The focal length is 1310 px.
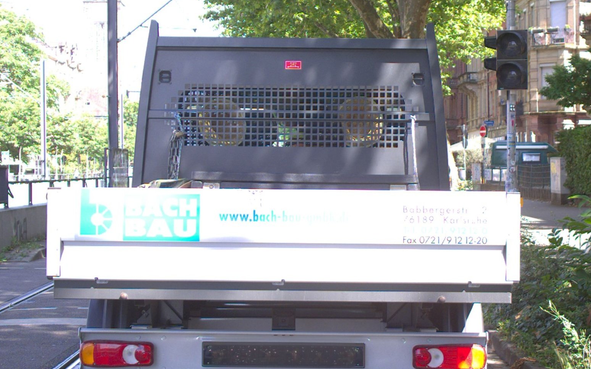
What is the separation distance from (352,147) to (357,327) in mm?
1566

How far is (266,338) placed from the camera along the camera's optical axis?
698cm

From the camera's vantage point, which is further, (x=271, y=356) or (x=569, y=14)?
(x=569, y=14)

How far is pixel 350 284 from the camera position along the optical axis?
5727 mm

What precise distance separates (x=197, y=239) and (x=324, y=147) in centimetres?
256

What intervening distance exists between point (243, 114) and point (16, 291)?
27.1 ft

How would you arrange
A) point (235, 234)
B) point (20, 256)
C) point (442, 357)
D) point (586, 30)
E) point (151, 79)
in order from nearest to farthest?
point (235, 234), point (442, 357), point (151, 79), point (20, 256), point (586, 30)

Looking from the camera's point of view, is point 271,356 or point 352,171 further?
point 352,171

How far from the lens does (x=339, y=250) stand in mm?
5737

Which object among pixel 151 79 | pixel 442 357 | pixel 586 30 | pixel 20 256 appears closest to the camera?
pixel 442 357

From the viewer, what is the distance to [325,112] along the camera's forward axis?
26.6 ft

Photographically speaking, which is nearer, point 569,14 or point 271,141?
point 271,141

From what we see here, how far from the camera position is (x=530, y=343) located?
400 inches

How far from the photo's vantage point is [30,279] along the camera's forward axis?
1742cm

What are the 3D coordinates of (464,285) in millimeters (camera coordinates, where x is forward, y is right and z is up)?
(5739, 742, -439)

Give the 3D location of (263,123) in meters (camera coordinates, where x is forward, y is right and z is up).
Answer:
(8.14, -0.20, 0.37)

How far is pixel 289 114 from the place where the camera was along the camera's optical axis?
26.7 feet

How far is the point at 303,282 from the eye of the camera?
5733 mm

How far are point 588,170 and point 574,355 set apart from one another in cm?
3183

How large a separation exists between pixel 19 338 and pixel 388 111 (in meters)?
4.77

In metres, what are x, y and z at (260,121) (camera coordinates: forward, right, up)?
(8.13, -0.22, 0.39)

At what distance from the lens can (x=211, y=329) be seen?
23.1 feet

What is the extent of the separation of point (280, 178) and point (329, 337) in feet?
5.01
